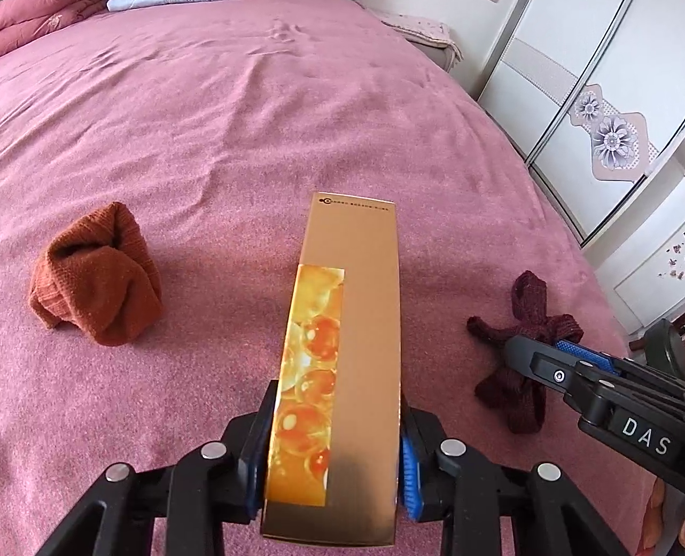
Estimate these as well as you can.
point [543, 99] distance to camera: 122.5 cm
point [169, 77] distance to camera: 27.3 cm
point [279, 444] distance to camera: 7.6 cm
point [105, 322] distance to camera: 9.9 cm
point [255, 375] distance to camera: 12.5 cm
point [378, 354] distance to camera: 9.4 cm
